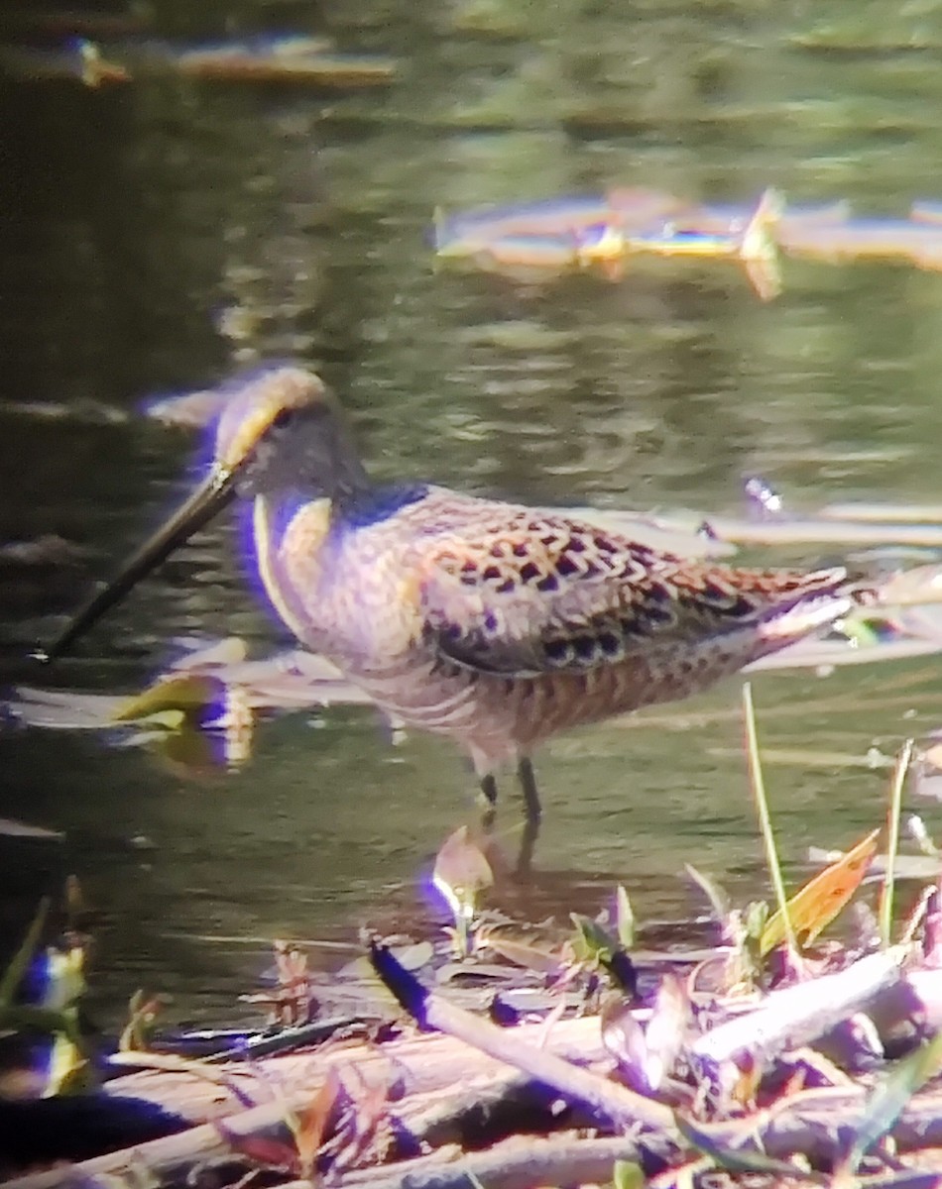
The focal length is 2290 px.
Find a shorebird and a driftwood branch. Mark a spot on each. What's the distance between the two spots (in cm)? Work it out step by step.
Shorebird: at (468, 590), depth ≈ 58.2 cm
Driftwood branch: at (524, 1052), depth ≈ 57.6 cm
Gap in the image plane ≈ 11.7 cm
Depth gap = 58.2 - 57.6 = 0.6 cm
Straight-line distance = √(gap in the image plane² + depth gap²) = √(11.7² + 0.6²) = 11.7 cm
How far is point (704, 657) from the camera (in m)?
0.589
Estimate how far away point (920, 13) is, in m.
0.572
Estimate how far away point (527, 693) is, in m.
0.587
